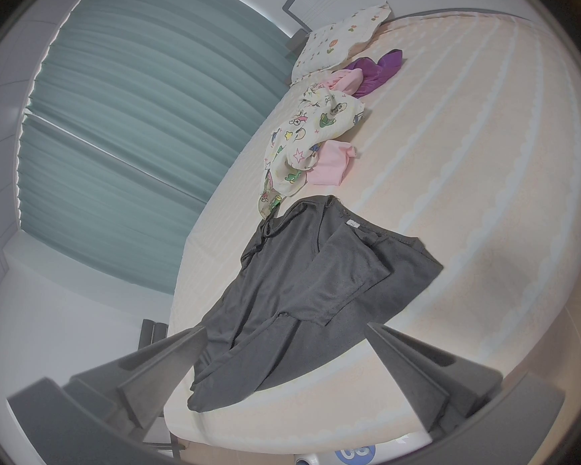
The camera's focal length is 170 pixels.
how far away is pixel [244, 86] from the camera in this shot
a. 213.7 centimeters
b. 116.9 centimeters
b
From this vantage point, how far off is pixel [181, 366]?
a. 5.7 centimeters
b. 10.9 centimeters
a
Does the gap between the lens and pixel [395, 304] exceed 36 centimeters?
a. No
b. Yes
a
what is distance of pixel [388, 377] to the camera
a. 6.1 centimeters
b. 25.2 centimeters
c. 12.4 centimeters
c
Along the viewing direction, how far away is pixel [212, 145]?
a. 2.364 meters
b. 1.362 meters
b
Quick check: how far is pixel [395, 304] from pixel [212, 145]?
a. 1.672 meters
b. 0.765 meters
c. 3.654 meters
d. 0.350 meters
a
